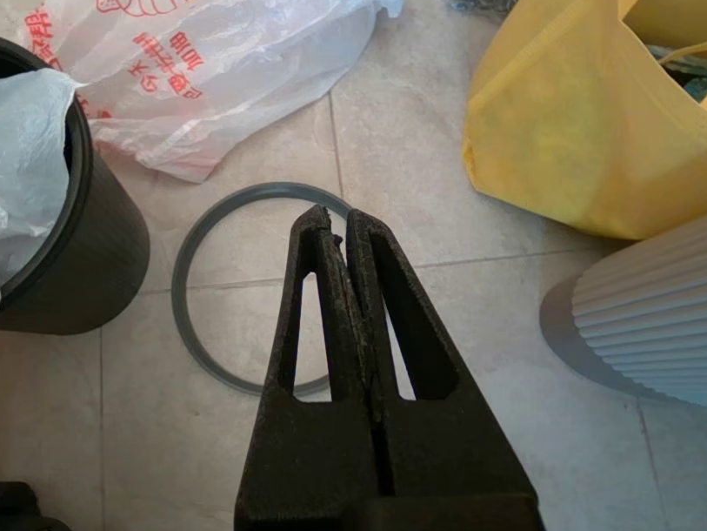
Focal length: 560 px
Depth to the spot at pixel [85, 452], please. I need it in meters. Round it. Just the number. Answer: 0.61
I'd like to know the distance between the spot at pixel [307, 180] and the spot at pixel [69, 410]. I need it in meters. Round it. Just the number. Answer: 0.39
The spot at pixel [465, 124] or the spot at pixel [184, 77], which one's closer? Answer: spot at pixel [184, 77]
